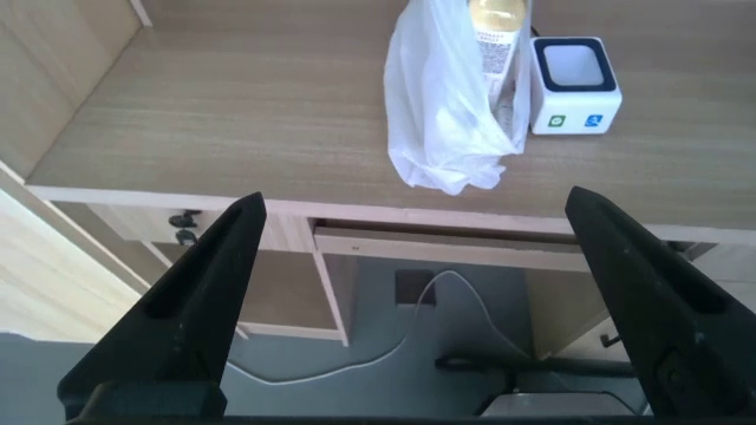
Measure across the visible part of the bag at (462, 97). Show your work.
Actual size ≈ 16.0 cm
Endpoints: (385, 97), (529, 97)
Apparent size = 529 - 385 = 144 px
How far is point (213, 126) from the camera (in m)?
0.481
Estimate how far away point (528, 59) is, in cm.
45.5
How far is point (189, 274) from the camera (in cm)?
9.2
